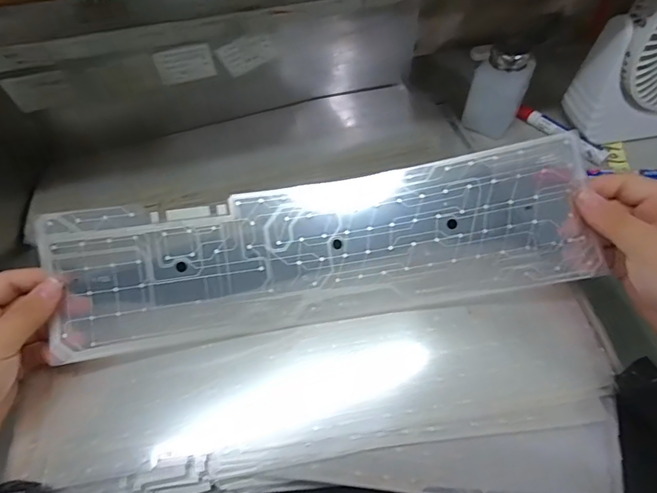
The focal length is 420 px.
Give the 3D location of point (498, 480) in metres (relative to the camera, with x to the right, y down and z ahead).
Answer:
(0.117, 0.161, 0.291)

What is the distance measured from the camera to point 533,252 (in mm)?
326

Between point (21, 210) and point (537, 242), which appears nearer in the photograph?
point (537, 242)

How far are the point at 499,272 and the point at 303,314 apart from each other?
0.156 m

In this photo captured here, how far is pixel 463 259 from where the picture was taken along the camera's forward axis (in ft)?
1.096

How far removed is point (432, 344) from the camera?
12.82 inches

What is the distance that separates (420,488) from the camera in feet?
0.938

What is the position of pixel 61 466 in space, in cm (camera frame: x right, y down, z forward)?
(-18.4, 15.1, 29.1)

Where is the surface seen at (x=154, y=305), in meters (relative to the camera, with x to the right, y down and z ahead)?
(-0.135, 0.046, 0.329)

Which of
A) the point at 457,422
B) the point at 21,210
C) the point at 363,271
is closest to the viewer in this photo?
the point at 457,422

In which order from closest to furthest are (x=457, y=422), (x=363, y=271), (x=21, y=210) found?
(x=457, y=422) < (x=363, y=271) < (x=21, y=210)

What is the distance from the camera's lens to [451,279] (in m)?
0.334

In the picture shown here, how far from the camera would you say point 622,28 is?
40.1 centimetres

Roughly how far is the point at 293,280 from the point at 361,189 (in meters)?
0.094

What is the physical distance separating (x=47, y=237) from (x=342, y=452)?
10.47 inches

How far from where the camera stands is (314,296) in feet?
1.110

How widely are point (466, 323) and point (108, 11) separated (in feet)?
1.085

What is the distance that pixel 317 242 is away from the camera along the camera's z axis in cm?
34.6

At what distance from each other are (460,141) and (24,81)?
0.474m

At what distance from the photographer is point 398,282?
0.338 meters

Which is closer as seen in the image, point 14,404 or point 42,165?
point 14,404

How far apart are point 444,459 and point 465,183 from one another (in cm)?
20.6

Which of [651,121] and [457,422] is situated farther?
[651,121]
